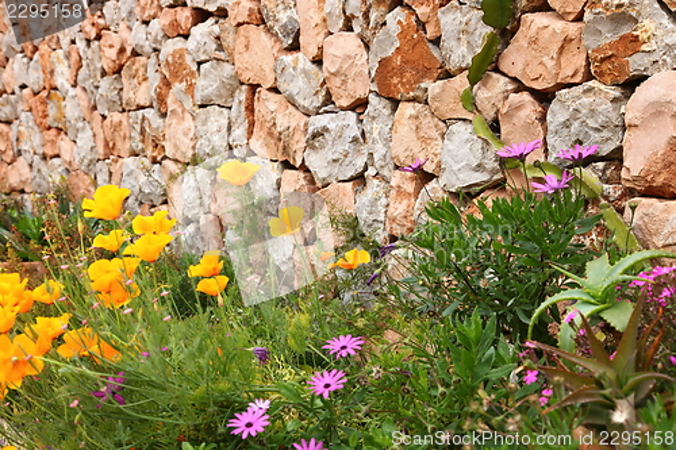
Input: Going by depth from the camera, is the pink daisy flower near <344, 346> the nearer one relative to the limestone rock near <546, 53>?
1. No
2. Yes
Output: 2. Yes
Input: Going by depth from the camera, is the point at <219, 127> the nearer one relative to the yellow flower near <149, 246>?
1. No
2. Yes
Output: 1. No
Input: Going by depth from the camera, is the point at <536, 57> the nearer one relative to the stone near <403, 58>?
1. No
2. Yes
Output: 2. Yes
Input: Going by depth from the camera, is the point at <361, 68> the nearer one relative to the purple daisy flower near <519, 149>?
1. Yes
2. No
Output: 2. No
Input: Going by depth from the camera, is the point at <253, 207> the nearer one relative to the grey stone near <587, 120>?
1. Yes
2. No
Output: 2. No
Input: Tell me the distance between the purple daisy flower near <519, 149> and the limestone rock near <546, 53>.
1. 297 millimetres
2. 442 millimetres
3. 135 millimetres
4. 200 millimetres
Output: 4. 200 millimetres
